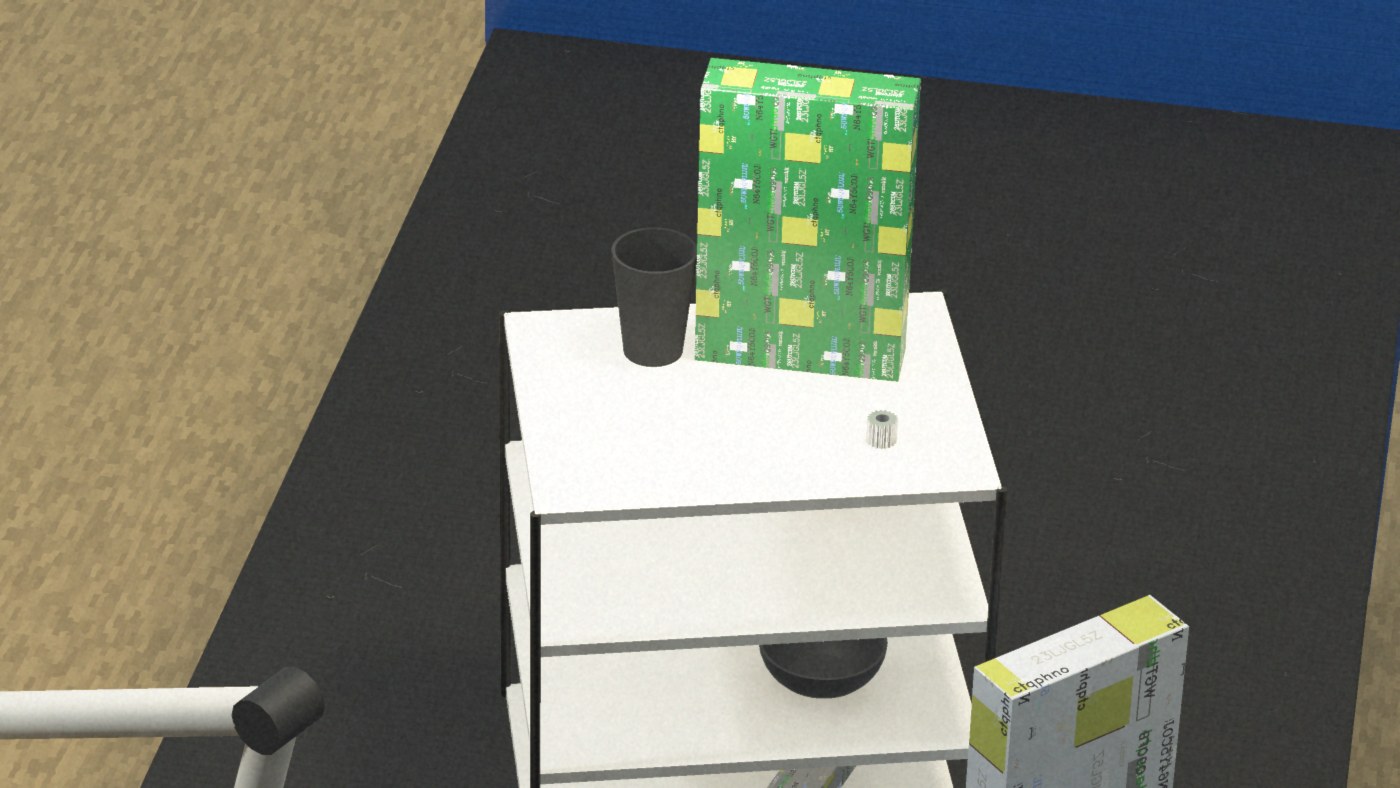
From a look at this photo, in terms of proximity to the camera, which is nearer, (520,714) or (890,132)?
(890,132)

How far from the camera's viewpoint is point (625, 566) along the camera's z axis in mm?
3980

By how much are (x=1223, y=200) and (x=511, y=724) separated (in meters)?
1.25

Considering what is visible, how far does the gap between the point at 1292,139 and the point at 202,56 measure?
79.87 inches

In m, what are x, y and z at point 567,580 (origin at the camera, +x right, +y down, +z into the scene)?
(-0.117, 0.164, 3.961)

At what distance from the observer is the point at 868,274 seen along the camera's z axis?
392.0 cm

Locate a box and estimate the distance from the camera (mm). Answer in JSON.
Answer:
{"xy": [805, 218], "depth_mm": 3899}

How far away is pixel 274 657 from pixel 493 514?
1.036 feet

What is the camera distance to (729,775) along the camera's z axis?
4.19m

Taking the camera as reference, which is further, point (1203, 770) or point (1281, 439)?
point (1281, 439)

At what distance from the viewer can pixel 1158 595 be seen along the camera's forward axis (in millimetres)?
4455

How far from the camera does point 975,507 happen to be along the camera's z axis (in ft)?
15.00

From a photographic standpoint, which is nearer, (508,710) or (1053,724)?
(1053,724)

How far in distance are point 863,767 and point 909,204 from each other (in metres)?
0.60

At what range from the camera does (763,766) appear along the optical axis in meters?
3.99

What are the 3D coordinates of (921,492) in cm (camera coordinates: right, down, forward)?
(18.9, 8.4, 383.9)

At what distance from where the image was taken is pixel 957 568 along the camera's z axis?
3.99 meters

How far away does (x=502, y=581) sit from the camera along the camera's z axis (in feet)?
13.85
